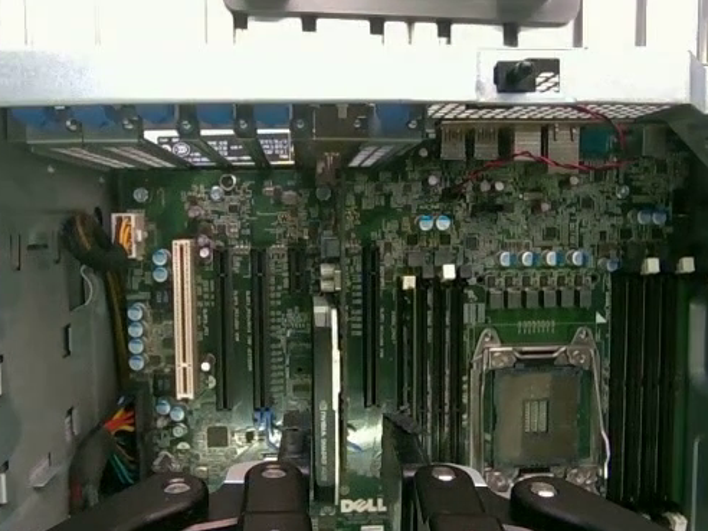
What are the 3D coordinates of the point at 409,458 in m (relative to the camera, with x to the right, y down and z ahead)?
(0.012, 0.042, 0.124)

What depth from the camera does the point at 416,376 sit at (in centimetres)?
32.2

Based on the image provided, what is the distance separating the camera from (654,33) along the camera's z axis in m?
0.35

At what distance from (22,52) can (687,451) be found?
0.38 metres

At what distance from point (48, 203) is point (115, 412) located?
0.11 m

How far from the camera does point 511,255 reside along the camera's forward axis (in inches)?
12.72

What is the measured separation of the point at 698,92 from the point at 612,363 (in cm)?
19.3

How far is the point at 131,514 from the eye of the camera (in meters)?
0.09

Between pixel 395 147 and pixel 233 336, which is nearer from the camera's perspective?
pixel 395 147

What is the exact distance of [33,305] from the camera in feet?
0.71

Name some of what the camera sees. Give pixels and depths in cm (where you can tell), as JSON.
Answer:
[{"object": "gpu", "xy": [327, 399]}, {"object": "motherboard", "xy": [439, 278], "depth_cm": 31.0}]

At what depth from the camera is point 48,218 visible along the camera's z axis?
22.9 cm

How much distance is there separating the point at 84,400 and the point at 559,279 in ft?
0.85

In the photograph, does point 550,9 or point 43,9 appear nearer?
point 43,9

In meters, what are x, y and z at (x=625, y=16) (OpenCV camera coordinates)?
(0.163, -0.150, 0.344)

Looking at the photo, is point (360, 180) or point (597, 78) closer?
point (597, 78)

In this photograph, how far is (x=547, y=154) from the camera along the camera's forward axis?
0.965 ft

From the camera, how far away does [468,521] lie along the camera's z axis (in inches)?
3.55
